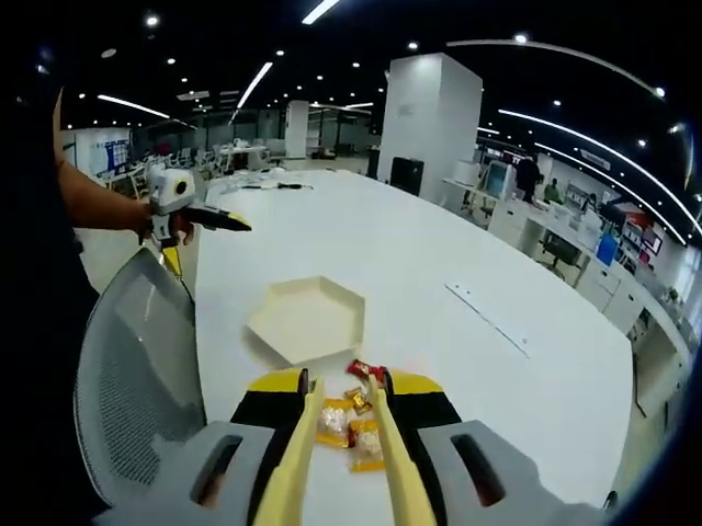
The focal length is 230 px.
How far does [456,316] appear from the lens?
1.542 ft

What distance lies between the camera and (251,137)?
569.0 cm

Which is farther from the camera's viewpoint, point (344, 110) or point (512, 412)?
point (344, 110)

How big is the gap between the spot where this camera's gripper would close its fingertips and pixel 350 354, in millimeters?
257

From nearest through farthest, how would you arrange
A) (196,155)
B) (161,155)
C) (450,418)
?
(450,418), (161,155), (196,155)

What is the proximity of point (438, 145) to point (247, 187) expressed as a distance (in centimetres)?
240.8

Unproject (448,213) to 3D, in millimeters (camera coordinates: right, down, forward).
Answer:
(552, -304, 1153)

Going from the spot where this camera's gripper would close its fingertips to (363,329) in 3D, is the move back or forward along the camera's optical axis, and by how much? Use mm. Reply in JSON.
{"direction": "forward", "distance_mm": 252}

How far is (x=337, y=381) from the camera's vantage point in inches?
12.66

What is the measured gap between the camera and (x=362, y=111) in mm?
5415

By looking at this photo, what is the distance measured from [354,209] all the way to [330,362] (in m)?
0.779

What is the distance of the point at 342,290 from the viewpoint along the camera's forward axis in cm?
46.7

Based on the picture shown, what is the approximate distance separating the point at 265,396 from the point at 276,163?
622.3 centimetres

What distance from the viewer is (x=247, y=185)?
47.90 inches

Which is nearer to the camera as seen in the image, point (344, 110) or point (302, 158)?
point (344, 110)

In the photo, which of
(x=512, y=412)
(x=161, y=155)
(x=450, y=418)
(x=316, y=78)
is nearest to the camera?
(x=450, y=418)

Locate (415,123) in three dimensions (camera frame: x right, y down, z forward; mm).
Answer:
(907, -1929, 2535)

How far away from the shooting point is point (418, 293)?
53.1cm

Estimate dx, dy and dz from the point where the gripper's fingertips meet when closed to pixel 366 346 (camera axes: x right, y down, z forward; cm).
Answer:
(2.4, 8.0, 25.8)

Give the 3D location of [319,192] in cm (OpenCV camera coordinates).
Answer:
(-14.8, -42.4, 123.0)

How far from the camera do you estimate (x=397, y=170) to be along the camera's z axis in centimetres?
272.9

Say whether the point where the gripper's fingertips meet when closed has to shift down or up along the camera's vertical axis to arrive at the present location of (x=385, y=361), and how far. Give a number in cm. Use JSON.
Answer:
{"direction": "down", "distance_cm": 9.9}

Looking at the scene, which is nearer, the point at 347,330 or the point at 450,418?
the point at 450,418

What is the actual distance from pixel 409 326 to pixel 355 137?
6.565 metres

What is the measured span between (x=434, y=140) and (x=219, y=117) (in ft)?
20.288

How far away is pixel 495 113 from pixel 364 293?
624.7 cm

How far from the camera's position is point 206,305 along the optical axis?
422mm
